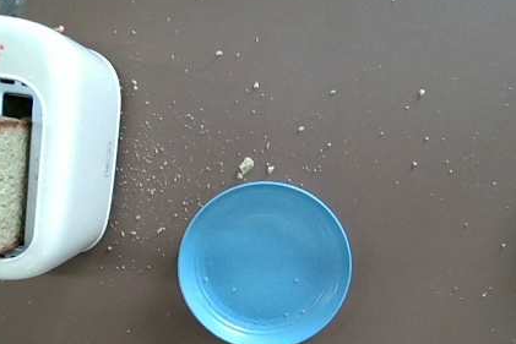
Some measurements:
Question: Was the camera aimed too far left to have the white toaster centred?
Answer: no

Question: To push the white toaster out of the shot without it ever being centred, should the camera turn right or left?
Answer: right

